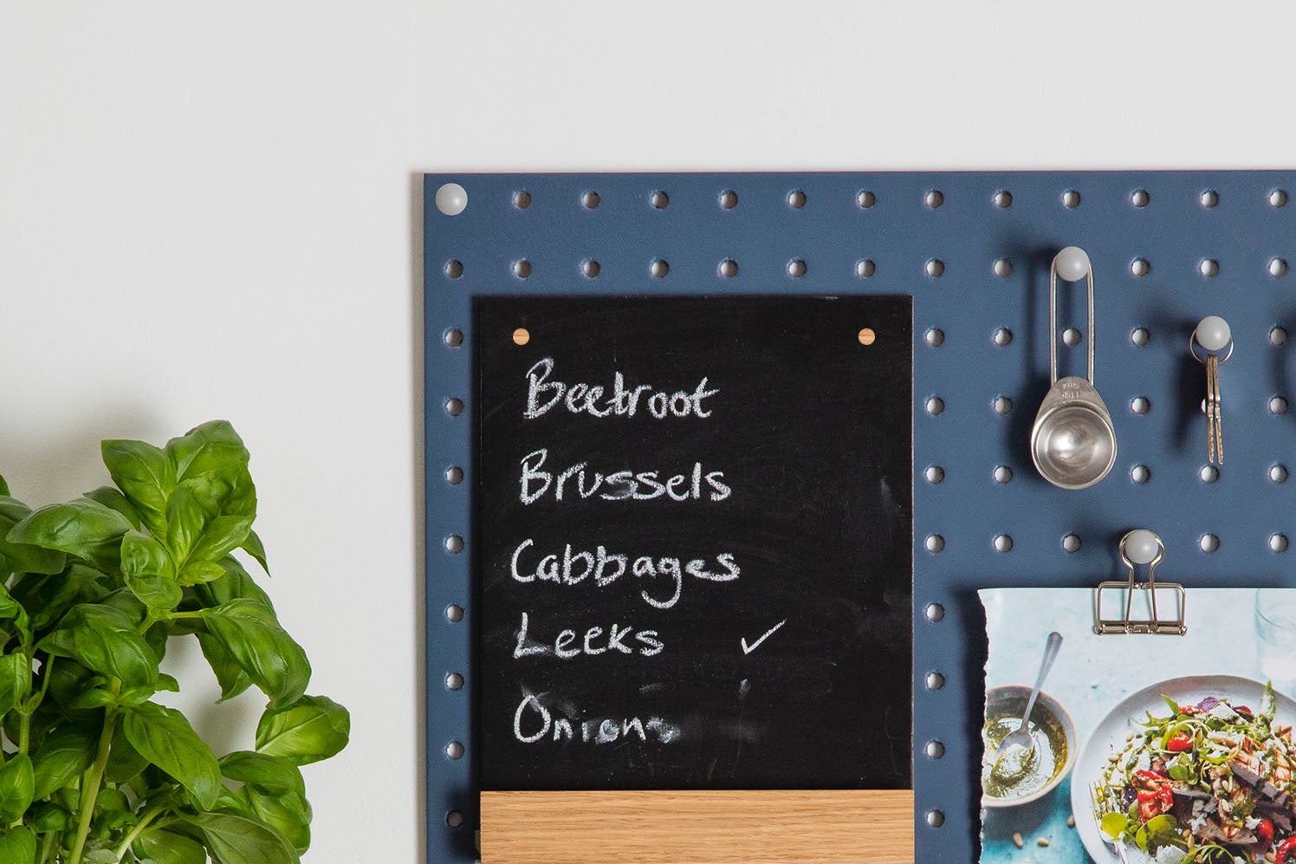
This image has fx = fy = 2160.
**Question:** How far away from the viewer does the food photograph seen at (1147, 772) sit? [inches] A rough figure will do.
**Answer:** approximately 37 in

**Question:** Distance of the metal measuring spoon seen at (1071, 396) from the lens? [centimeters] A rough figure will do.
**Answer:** approximately 93 cm

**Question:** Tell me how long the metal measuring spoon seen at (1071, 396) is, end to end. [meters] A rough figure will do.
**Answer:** approximately 0.10 m

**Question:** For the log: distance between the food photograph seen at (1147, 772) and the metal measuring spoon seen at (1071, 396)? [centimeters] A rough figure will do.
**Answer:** approximately 17 cm

